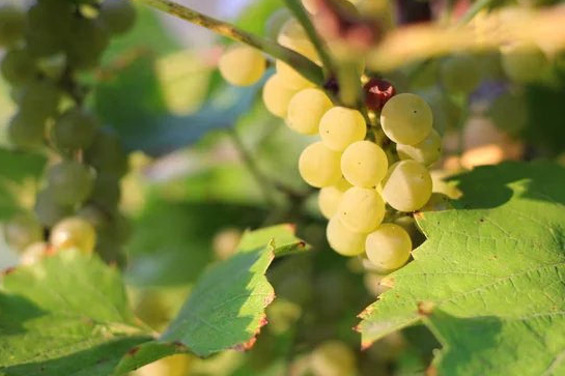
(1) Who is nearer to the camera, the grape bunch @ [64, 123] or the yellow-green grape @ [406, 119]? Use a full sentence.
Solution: Of the grape bunch @ [64, 123] and the yellow-green grape @ [406, 119], the one in front from the camera's view is the yellow-green grape.
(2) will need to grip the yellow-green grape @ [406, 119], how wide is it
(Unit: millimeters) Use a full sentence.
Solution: Side to side, the width of the yellow-green grape @ [406, 119] is about 15 mm.
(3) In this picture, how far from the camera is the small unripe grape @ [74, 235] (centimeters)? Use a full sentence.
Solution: The distance between the lens and the small unripe grape @ [74, 235] is 36 cm.
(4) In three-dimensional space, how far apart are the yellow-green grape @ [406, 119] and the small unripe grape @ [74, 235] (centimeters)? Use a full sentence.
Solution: Measured in 3D, the distance from the yellow-green grape @ [406, 119] to the small unripe grape @ [74, 235] is 13 cm.
